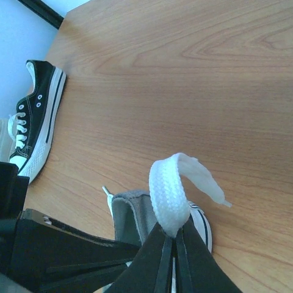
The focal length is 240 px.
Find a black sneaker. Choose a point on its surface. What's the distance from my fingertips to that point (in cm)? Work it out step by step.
Where the fingertips would meet: pixel (173, 230), depth ≈ 9.5 cm
Black sneaker: pixel (36, 115), depth ≈ 42.7 cm
Forward = object depth - fingertip depth = 42.7 - 9.5 = 33.2 cm
Right of the fingertips ≈ -24.3 cm
Down from the fingertips ≈ -8.9 cm
Total distance = √(forward² + right² + down²) = √(33.2² + (-24.3)² + (-8.9)²) = 42.1 cm
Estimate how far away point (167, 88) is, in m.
0.285
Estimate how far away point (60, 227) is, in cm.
12.3
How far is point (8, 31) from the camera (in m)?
0.619
